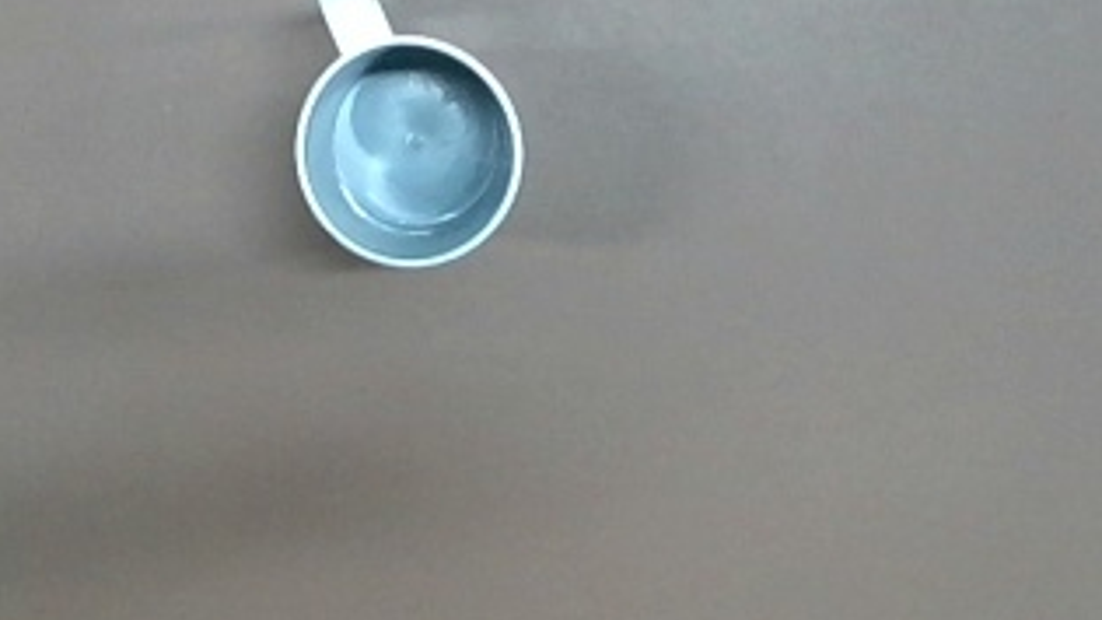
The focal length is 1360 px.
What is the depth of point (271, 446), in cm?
59.9
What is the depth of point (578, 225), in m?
0.586
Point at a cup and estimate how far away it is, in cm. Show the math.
Pixel: (411, 141)
Edges: (301, 111), (522, 147)
Span in the image = sqrt((522 - 301)^2 + (147 - 111)^2) = 224 px
True span: about 8.8 cm
Distance = focal length * true span / span in the image = 1360 * 8.8 / 224 = 53.4 cm
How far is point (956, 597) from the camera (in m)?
0.619
